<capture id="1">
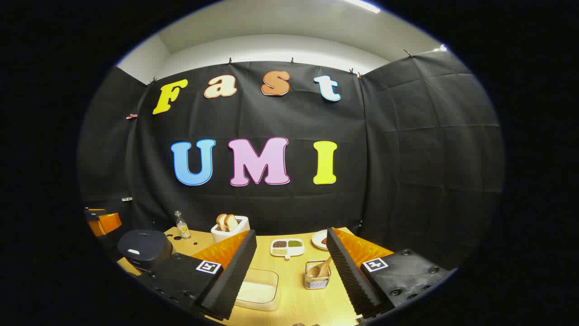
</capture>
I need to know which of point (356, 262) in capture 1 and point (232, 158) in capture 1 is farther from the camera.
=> point (232, 158) in capture 1
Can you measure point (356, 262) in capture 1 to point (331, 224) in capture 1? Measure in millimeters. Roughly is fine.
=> 1023 mm
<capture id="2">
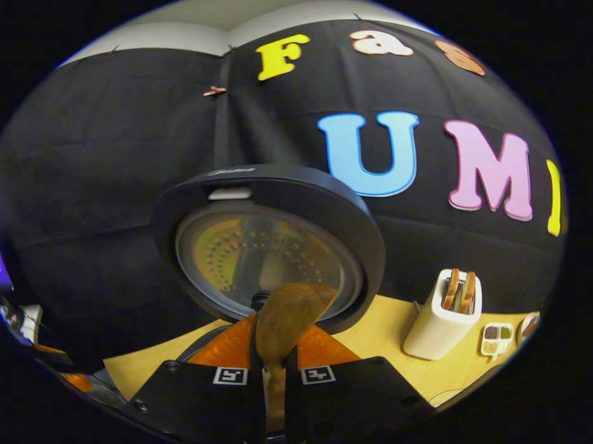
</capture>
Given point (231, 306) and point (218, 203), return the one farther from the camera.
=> point (231, 306)
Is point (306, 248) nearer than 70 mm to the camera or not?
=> no
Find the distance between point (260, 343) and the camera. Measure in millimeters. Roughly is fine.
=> 86 mm
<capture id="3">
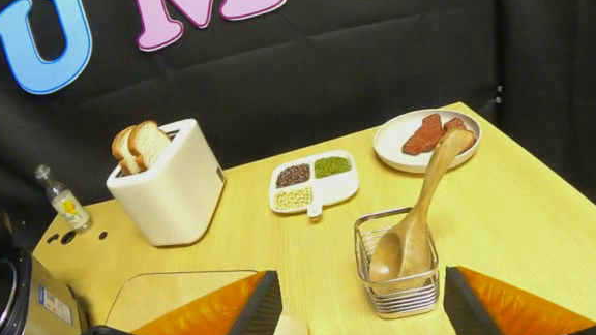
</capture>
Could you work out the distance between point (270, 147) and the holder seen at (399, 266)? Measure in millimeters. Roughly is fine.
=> 592 mm
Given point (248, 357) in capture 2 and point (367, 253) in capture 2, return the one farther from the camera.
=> point (367, 253) in capture 2
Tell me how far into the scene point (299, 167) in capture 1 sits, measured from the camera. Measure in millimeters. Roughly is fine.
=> 918 mm
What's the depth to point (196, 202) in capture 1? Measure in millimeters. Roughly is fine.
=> 742 mm
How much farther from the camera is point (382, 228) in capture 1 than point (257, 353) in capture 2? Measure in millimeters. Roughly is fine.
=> 739 mm
